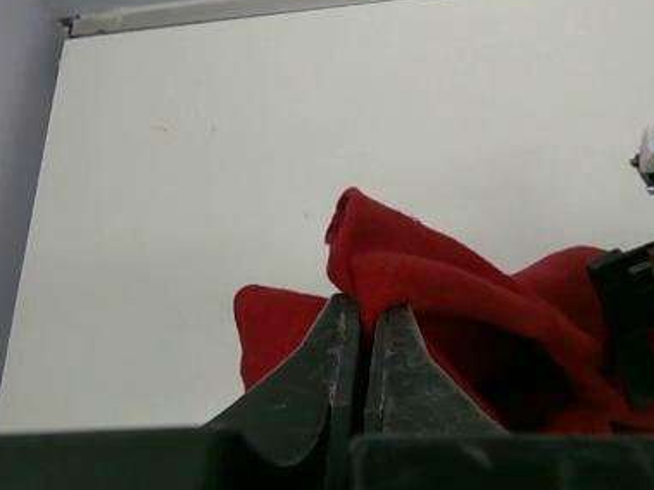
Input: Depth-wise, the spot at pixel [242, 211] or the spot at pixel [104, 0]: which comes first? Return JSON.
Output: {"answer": "spot at pixel [242, 211]"}
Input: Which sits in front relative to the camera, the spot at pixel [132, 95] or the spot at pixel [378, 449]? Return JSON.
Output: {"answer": "spot at pixel [378, 449]"}
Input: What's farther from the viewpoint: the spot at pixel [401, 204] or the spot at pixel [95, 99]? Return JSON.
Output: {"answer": "spot at pixel [95, 99]"}
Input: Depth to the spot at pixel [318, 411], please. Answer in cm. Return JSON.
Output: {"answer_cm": 8.5}
